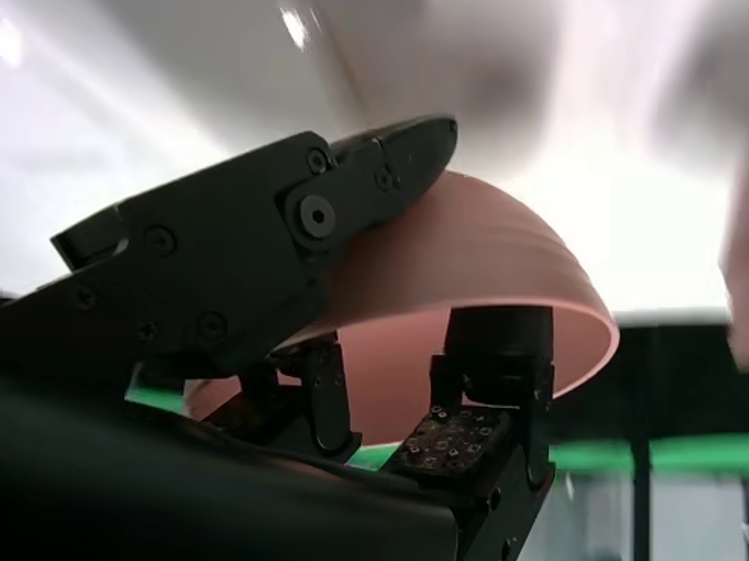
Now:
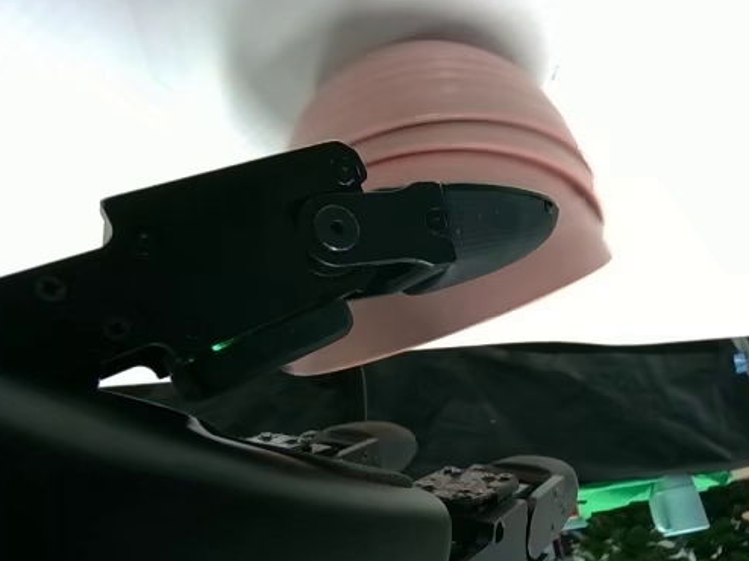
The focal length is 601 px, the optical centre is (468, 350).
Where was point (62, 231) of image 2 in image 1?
hidden
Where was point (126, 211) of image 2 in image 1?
on the gripper
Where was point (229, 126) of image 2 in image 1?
[648, 112]
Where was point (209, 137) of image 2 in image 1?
[621, 124]
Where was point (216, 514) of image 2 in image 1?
on the gripper
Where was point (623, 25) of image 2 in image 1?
out of view
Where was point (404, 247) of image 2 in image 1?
on the gripper
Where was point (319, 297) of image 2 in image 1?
on the gripper
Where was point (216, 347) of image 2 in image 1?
on the gripper
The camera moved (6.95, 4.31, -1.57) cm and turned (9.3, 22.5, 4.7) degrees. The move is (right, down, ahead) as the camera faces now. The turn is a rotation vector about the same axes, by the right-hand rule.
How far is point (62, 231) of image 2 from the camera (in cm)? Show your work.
Match in image 1: hidden, so can't triangulate
Depth by eye ~ 29.4 cm
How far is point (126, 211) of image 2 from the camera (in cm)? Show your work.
Match in image 1: it moves with the camera, so can't triangulate
Depth by eye ~ 7.3 cm
